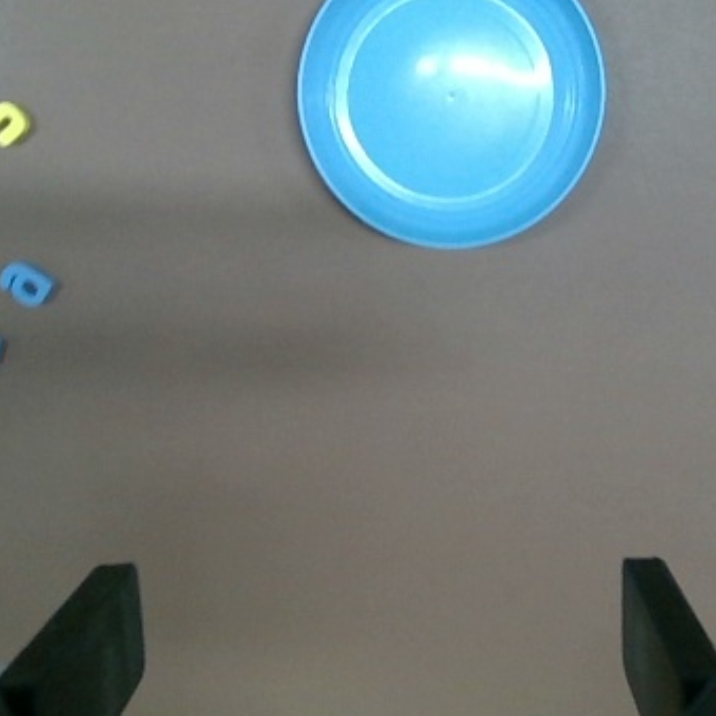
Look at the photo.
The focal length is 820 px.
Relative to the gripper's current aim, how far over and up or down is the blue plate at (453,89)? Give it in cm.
To face the blue plate at (453,89) head-on, the hand should translate 2.5 centimetres right and 13.7 centimetres up.

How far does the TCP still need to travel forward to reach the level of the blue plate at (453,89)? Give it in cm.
Depth-wise, along the approach, the blue plate at (453,89) lies in front of the fingers by 39.7 centimetres.

